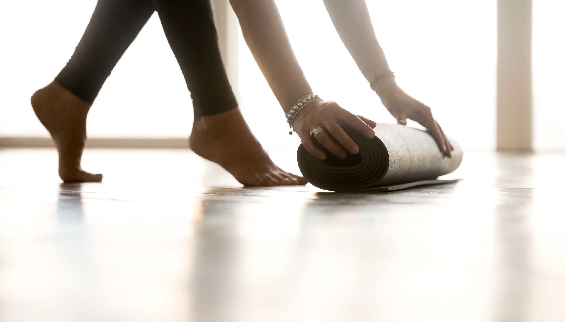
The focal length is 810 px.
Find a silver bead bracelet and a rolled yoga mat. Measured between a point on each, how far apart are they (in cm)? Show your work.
Silver bead bracelet: pixel (299, 108), depth: about 153.4 cm
Rolled yoga mat: pixel (381, 161), depth: about 146.6 cm
Gap in the image plane: about 17.9 cm
Depth gap = 153.4 - 146.6 = 6.8 cm
Straight-line distance = sqrt(gap in the image plane^2 + depth gap^2) = sqrt(17.9^2 + 6.8^2) = 19.1 cm
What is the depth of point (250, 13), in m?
1.651
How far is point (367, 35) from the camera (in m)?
1.921
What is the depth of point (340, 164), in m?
1.529
